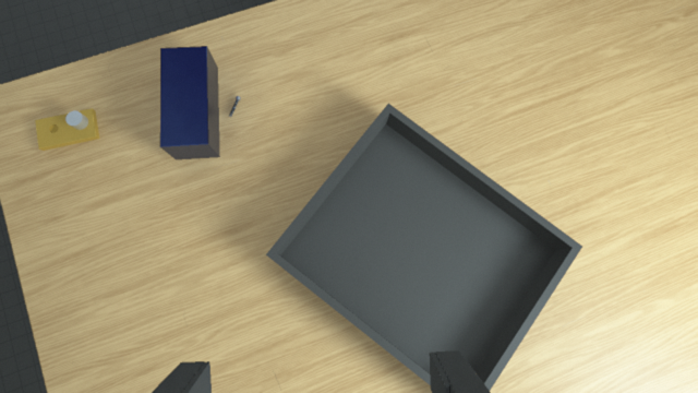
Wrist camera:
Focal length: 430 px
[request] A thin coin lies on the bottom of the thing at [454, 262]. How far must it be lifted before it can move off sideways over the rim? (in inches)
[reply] about 1.4 in
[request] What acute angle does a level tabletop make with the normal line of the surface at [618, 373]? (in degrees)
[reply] about 90 deg
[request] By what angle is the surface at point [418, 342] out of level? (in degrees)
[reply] about 0 deg
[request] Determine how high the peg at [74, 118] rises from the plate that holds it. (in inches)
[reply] about 0.5 in
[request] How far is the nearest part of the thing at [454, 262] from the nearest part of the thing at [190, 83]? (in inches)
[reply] about 4.8 in
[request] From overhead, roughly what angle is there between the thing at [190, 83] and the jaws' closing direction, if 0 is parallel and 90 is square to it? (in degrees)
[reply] about 88 deg
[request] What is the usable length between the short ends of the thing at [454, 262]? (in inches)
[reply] about 9.7 in
